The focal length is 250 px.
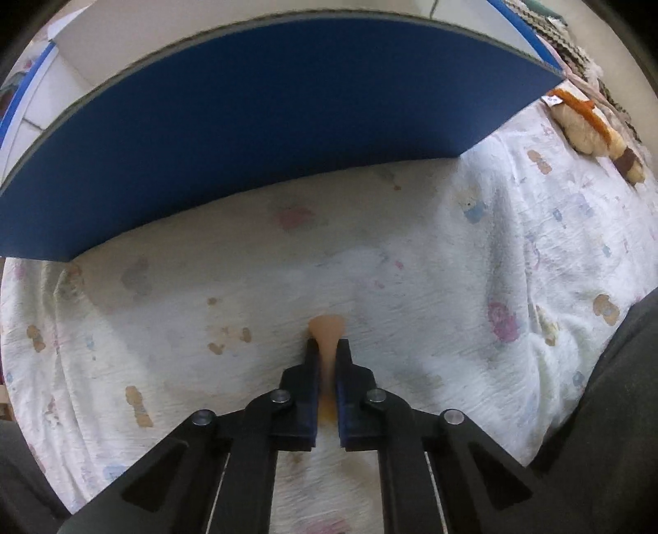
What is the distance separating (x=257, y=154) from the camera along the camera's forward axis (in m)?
0.10

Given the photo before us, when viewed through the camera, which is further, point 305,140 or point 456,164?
point 456,164

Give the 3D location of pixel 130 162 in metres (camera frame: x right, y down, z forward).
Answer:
(-0.077, -0.046, 0.070)

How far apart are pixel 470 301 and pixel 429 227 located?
1.95 inches

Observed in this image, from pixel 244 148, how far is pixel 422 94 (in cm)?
7.9

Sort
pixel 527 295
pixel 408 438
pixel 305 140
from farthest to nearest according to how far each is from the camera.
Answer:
pixel 527 295
pixel 305 140
pixel 408 438

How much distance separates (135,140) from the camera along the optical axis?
0.06 meters

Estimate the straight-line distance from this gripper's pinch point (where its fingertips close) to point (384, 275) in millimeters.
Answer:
49

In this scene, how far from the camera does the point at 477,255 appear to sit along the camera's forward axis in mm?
133

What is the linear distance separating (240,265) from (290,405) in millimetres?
82

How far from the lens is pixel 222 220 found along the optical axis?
5.37 inches

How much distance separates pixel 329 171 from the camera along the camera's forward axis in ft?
0.48

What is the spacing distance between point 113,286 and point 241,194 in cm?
10.7

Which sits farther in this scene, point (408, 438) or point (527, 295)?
point (527, 295)

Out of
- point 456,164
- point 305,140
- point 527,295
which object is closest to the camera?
point 305,140

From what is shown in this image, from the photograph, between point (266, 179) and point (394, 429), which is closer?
point (394, 429)

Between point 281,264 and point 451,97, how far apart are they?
118 millimetres

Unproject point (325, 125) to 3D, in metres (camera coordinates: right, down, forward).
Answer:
(0.000, -0.066, 0.094)

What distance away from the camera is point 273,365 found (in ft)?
0.39

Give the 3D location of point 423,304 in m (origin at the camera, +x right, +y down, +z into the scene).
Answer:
(0.052, 0.013, 0.127)

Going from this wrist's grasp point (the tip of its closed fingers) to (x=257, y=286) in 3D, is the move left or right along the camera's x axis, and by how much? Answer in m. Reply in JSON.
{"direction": "left", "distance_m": 0.035}

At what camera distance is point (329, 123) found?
93 mm

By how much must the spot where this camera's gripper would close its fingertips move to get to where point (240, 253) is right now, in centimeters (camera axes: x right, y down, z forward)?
(-4.6, -4.9, 0.2)

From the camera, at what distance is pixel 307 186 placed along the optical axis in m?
0.14

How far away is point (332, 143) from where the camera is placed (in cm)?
11.2

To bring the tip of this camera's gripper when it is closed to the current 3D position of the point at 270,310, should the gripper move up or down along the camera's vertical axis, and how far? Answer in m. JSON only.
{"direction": "up", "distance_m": 0.019}

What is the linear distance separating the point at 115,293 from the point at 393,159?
203mm
